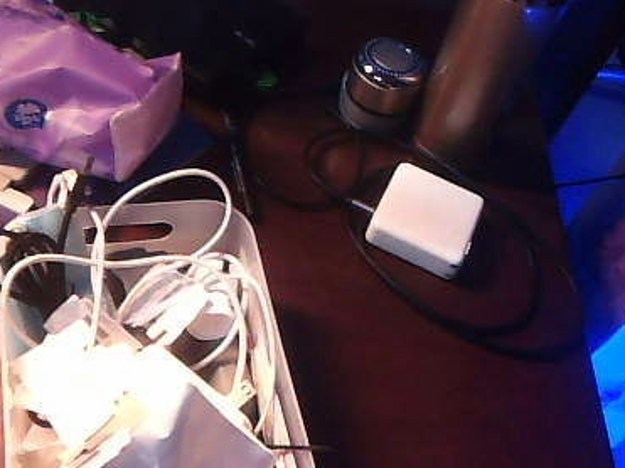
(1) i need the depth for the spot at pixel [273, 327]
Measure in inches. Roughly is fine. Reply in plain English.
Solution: The spot at pixel [273, 327] appears at a camera distance of 18 in.
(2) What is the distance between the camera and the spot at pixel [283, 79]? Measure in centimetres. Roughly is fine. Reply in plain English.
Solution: From the viewpoint of this photo, the spot at pixel [283, 79] is 71 cm away.
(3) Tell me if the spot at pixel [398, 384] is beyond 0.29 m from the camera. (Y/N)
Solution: Y
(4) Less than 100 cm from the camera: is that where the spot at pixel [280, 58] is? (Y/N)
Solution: Y
